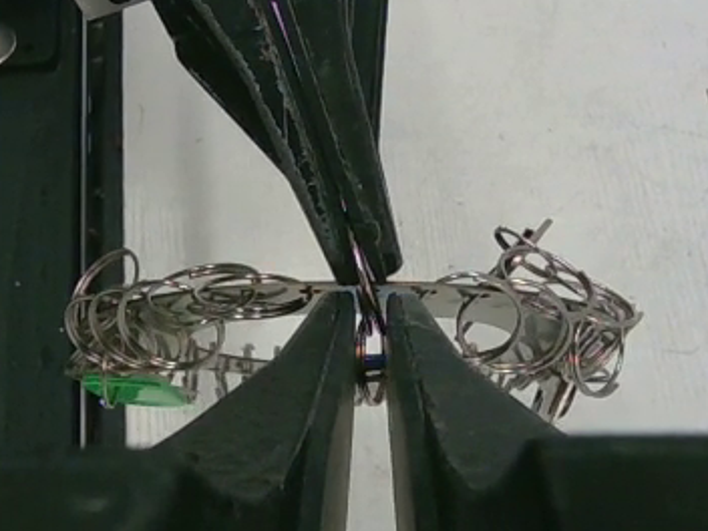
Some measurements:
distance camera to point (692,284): 43.0 cm
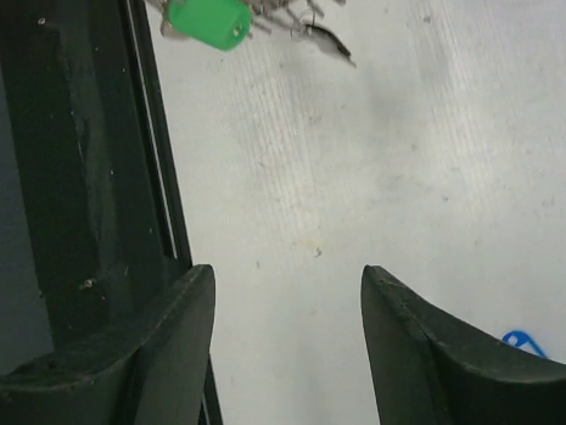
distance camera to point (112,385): 6.7 cm
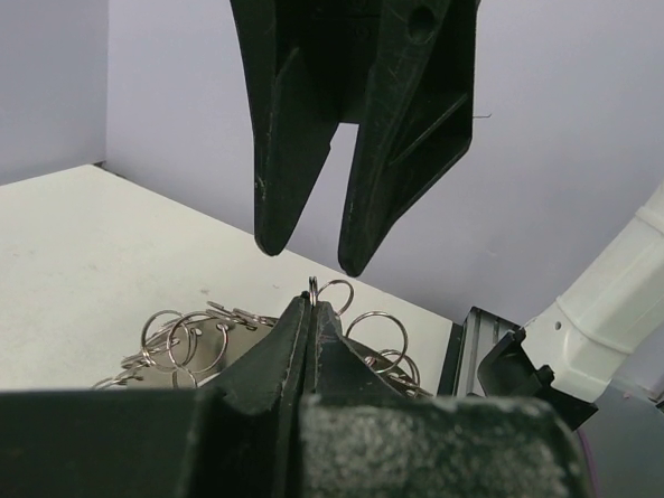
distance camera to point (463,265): 68.5 cm
